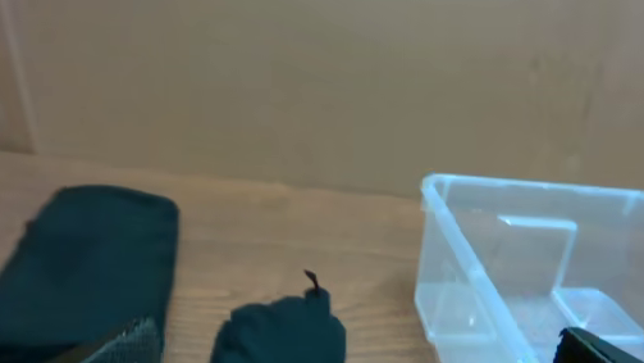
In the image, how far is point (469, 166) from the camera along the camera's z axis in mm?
634

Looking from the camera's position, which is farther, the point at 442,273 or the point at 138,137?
the point at 138,137

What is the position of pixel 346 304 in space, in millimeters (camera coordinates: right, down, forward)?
(26, 128, 427)

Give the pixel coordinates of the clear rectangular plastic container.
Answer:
[457,282]

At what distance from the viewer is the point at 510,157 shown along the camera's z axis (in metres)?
0.625

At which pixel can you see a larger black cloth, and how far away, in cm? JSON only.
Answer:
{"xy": [85, 264], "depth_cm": 37.2}

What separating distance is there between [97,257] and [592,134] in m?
0.666

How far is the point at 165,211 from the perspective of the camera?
48.1 centimetres

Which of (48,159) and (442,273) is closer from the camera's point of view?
(442,273)

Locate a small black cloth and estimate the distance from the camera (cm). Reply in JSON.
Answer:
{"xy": [274, 361], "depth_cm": 31.0}

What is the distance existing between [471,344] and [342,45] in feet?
1.389

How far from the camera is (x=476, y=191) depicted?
1.342ft

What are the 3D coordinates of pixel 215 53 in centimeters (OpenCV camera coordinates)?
(-14.3, -17.4, 58.5)

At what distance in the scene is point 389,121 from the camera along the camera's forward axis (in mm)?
613

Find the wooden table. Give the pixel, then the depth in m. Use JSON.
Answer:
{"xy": [251, 225], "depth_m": 0.543}

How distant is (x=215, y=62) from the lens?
0.590m

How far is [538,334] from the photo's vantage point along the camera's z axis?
40.8cm

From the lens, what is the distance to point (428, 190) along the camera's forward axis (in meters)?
0.381

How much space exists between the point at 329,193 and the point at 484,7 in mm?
339

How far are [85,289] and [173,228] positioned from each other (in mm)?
131
